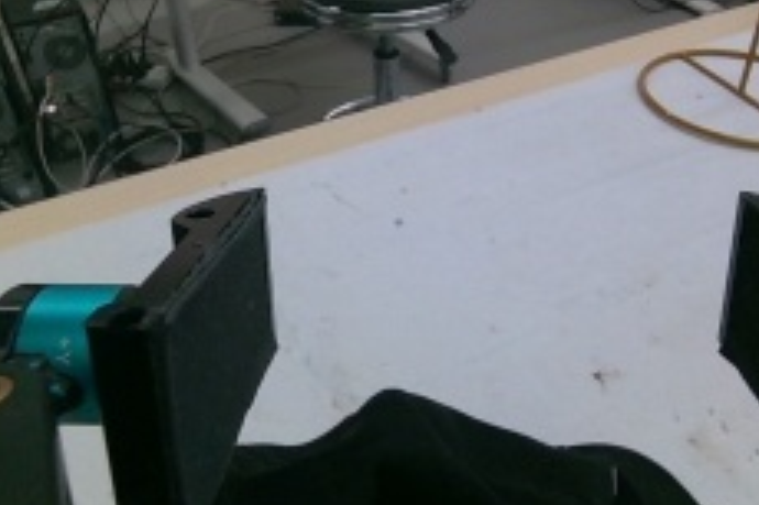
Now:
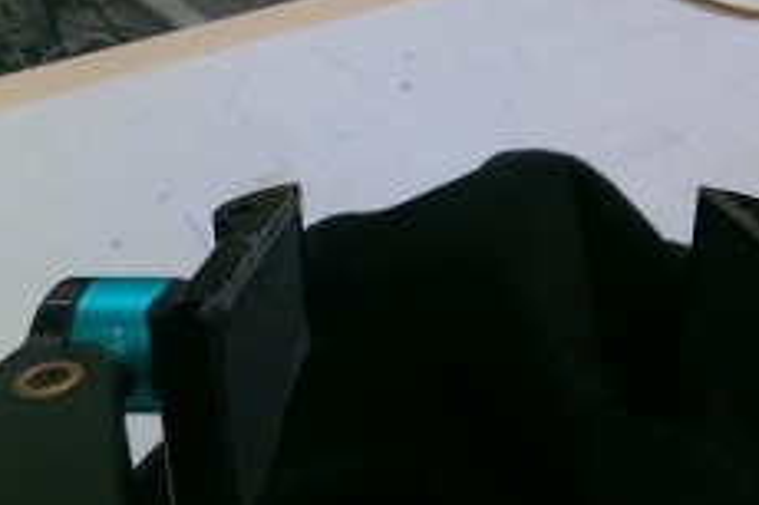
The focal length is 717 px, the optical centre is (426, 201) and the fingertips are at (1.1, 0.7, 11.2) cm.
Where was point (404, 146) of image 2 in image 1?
[389, 287]
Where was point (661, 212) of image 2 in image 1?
[631, 366]
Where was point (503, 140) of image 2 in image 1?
[484, 280]
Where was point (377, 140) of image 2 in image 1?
[365, 279]
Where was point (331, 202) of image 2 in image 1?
[313, 345]
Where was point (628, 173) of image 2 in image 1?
[602, 319]
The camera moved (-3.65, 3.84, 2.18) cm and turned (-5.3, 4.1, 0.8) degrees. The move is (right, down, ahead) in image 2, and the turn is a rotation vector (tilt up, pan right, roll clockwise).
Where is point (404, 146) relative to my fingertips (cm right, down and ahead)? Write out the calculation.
Same point in image 1: (389, 287)
Lens distortion: small
With the camera's turn undone = (389, 287) rotated by (5.3, -4.1, -0.8) degrees = (338, 221)
Parallax in y = 221 - 146 = 75 px
Pixels from centre = 221 - 201 = 20 px
Depth = (focal length * move down - pixels from centre * move ahead) / parallax = (717 * 3.84 - 20 * 2.18) / 75 = (2753.28 - 43.6) / 75 = 2709.68 / 75 = 36.1 cm
Right of the camera = (x - centre x) * depth / focal length = (404 - 426) * 36.1 / 717 = -1.1 cm
Down from the camera = (y - centre y) * depth / focal length = (146 - 201) * 36.1 / 717 = -2.8 cm
From the fingertips = (right, down, depth) - fingertips = (-1.1, -2.8, 36.1) - (1.1, 0.7, 11.2) = (-2.2, -3.5, 24.9) cm
Between the fingers? no
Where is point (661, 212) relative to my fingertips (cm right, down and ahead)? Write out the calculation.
Same point in image 1: (631, 366)
Lens distortion: small
With the camera's turn undone = (631, 366) rotated by (5.3, -4.1, -0.8) degrees = (575, 293)
Parallax in x = 575 - 661 = -86 px
Pixels from centre = 575 - 426 = 149 px
Depth = (focal length * move right - pixels from centre * move ahead) / parallax = (717 * (-3.65) - 149 * 2.18) / (-86) = (-2617.05 - 324.82) / (-86) = -2941.87 / (-86) = 34.2 cm
Right of the camera = (x - centre x) * depth / focal length = (661 - 426) * 34.2 / 717 = 11.2 cm
Down from the camera = (y - centre y) * depth / focal length = (212 - 201) * 34.2 / 717 = 0.5 cm
From the fingertips = (right, down, depth) - fingertips = (11.2, 0.5, 34.2) - (1.1, 0.7, 11.2) = (10.1, -0.2, 23.0) cm
Between the fingers? no
